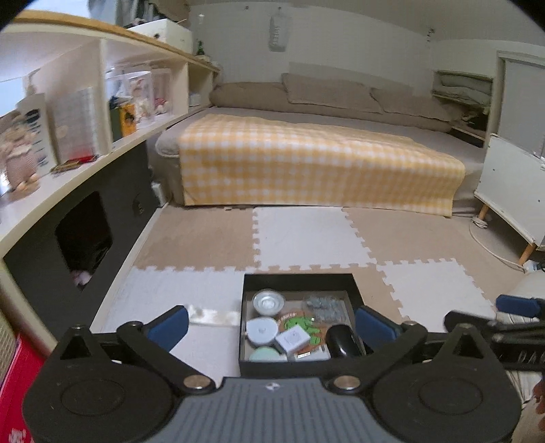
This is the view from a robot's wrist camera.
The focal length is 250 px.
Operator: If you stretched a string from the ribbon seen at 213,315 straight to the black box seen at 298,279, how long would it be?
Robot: 16.7 cm
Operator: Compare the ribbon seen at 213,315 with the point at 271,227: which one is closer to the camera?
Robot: the ribbon seen at 213,315
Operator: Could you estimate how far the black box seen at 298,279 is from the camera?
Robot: 45.4 cm
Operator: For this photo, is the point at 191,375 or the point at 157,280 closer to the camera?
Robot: the point at 191,375
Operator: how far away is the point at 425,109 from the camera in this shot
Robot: 160.6 cm
